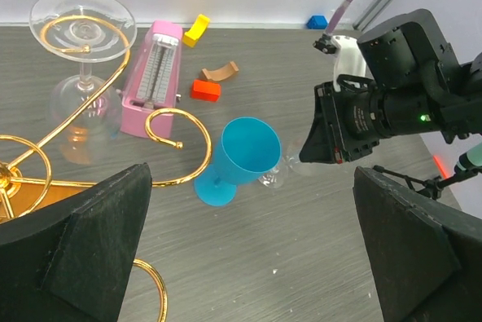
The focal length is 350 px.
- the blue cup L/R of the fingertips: Left
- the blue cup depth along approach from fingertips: 23cm
